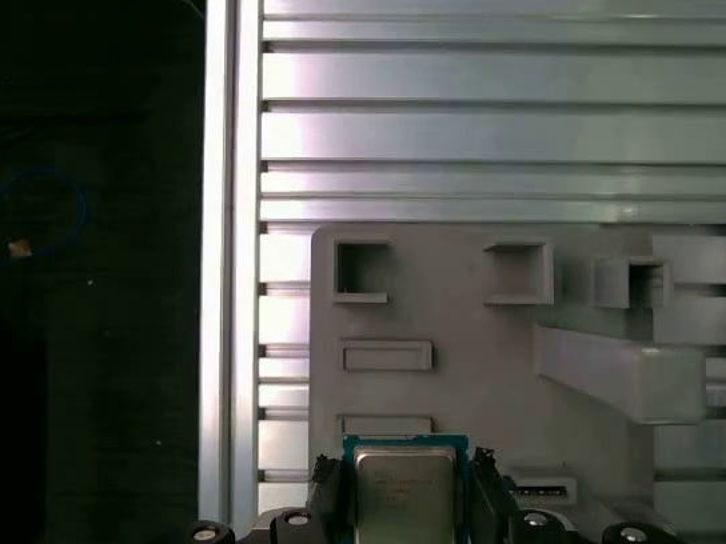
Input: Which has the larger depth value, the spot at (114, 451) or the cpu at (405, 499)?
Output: The more distant is the spot at (114, 451).
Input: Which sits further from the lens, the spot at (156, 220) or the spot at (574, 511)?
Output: Probably the spot at (156, 220).
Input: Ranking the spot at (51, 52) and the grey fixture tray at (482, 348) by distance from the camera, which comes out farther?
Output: It would be the spot at (51, 52).
